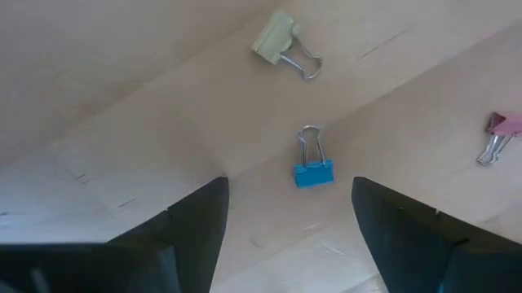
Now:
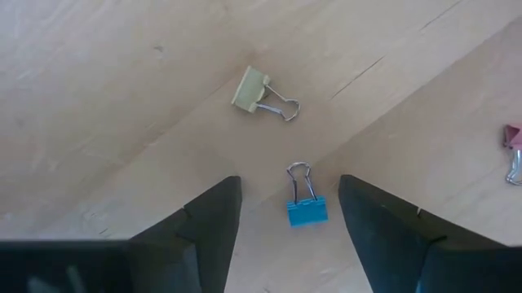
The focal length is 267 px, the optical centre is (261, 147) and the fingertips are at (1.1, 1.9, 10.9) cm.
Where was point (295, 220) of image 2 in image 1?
[301, 182]
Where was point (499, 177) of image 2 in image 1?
[473, 158]
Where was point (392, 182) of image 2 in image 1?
[387, 154]
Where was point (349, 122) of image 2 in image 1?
[366, 89]
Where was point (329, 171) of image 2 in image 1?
[336, 136]
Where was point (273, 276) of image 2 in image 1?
[266, 229]
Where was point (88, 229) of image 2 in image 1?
[63, 171]
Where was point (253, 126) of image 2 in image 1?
[268, 79]
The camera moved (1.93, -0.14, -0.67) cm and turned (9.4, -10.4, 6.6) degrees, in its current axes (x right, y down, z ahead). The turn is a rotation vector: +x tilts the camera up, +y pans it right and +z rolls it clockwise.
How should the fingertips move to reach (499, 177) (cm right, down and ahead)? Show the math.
In image 1: (473, 158)
Lens distortion: small
Without the rotation = (473, 158) rotated by (-9.4, 10.4, -6.6) degrees = (573, 176)
Disparity in x = 573 − 499 = 74 px
Pixels from centre = 573 − 261 = 312 px
Depth = (focal length × move right − pixels from centre × move ahead) ÷ disparity = (267 × 1.93 − 312 × (-0.67)) ÷ 74 = (515.31 − (-209.04)) ÷ 74 = 724.35 ÷ 74 = 9.8 cm
Right of the camera = (x − centre x) × depth ÷ focal length = (499 − 261) × 9.8 ÷ 267 = 8.7 cm
Down from the camera = (y − centre y) × depth ÷ focal length = (177 − 147) × 9.8 ÷ 267 = 1.1 cm
From the fingertips = (right, down, depth) − fingertips = (8.7, 1.1, 9.8) − (1.1, 1.9, 10.9) = (7.6, -0.8, -1.1) cm
Between the fingers? no
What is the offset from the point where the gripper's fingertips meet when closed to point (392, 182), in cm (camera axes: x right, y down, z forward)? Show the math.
In image 1: (387, 154)
Lens distortion: small
Without the rotation = (387, 154) rotated by (-9.4, 10.4, -6.6) degrees = (458, 182)
Disparity in x = 458 − 392 = 66 px
Pixels from centre = 458 − 261 = 197 px
Depth = (focal length × move right − pixels from centre × move ahead) ÷ disparity = (267 × 1.93 − 197 × (-0.67)) ÷ 66 = (515.31 − (-131.99)) ÷ 66 = 647.3 ÷ 66 = 9.8 cm
Right of the camera = (x − centre x) × depth ÷ focal length = (392 − 261) × 9.8 ÷ 267 = 4.8 cm
Down from the camera = (y − centre y) × depth ÷ focal length = (182 − 147) × 9.8 ÷ 267 = 1.3 cm
From the fingertips = (right, down, depth) − fingertips = (4.8, 1.3, 9.8) − (1.1, 1.9, 10.9) = (3.7, -0.6, -1.1) cm
Between the fingers? maybe
